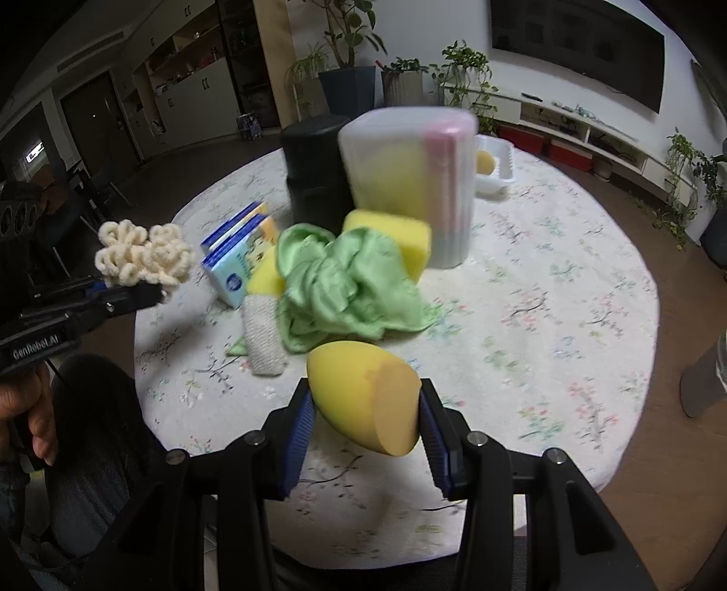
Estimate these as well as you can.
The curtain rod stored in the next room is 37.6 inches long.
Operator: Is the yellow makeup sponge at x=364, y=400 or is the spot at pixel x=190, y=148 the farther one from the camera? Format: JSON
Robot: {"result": "spot at pixel x=190, y=148"}
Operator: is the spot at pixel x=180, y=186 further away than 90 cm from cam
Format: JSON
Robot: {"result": true}
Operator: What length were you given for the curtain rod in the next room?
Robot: The curtain rod is 37.6 inches long.
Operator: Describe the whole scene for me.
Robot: A round table with a floral cover stands in a room with a dark floor, and a cluster of household items sits towards its far left side. Gripper jaws hold a yellow object over the near part of the table, while another gripper at the left holds something cream-coloured and knotted. Behind the table are potted plants, a low white cabinet and a wall-mounted television.
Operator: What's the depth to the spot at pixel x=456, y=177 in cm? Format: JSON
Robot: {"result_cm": 17.3}
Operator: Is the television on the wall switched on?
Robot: No, its screen is dark.
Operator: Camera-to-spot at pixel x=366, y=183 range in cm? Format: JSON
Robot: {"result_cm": 20.3}
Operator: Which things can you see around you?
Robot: I can see a yellow object with a flat face, a green cloth, a yellow block, a blue and white box, a clear plastic container, a black container, a bundle of cream-coloured cord, potted plants and a television.
